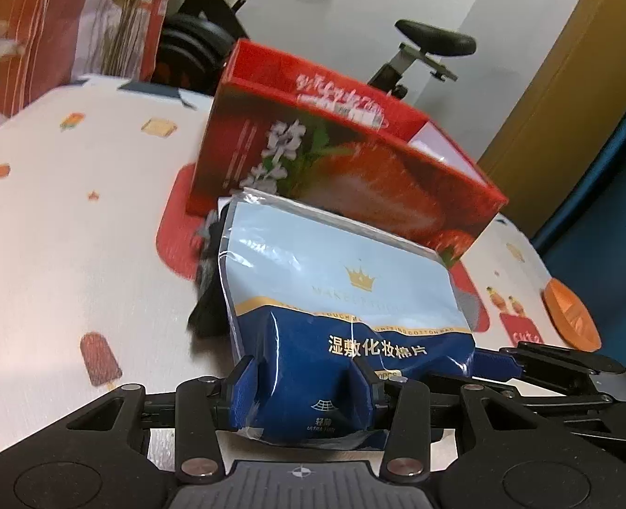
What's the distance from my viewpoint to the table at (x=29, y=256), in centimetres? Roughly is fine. About 20 cm
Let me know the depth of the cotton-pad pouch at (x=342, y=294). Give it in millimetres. About 186 mm
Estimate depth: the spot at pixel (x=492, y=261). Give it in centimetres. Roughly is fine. About 53 cm
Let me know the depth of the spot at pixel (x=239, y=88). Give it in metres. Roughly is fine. About 0.23 m
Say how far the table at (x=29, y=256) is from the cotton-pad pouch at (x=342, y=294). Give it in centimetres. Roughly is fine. About 23 cm
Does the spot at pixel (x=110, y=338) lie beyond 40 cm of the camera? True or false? False
